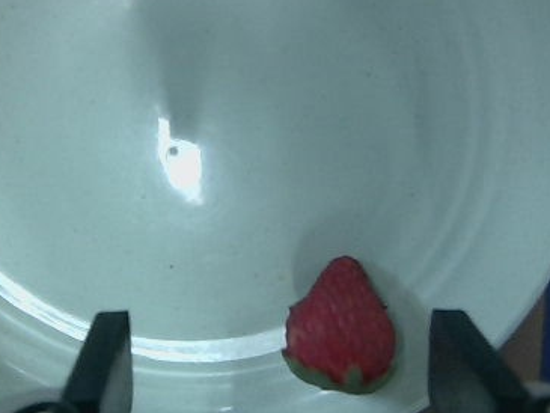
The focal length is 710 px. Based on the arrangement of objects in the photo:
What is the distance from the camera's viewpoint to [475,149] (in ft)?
0.581

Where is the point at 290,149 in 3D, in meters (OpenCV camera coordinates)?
(0.004, -0.015, 0.184)

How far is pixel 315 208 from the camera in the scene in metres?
0.194

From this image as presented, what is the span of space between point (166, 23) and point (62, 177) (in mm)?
53

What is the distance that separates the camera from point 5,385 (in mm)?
210

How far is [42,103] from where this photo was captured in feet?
0.577

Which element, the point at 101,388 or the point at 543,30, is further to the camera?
the point at 543,30

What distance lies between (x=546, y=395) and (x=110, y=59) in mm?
119

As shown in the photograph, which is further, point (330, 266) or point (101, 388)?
point (330, 266)

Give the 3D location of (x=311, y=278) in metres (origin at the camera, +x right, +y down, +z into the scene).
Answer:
(0.010, 0.021, 0.206)

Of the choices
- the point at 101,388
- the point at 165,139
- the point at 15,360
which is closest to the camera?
the point at 101,388

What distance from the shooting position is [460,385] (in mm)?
137

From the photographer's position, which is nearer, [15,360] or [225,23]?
[225,23]

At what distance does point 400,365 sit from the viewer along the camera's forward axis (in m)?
0.207

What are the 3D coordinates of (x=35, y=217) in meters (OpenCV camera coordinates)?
(-0.067, 0.003, 0.194)

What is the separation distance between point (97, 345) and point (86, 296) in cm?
8.1

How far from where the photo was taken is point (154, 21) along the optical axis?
165 millimetres

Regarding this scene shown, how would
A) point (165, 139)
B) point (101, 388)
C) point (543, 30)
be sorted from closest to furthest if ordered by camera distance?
point (101, 388) → point (543, 30) → point (165, 139)

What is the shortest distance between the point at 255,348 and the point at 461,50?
0.109m

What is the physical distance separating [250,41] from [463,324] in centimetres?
8.0

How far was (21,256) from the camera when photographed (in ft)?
0.661

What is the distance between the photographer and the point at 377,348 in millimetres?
193

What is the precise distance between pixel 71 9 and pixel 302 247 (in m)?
0.089
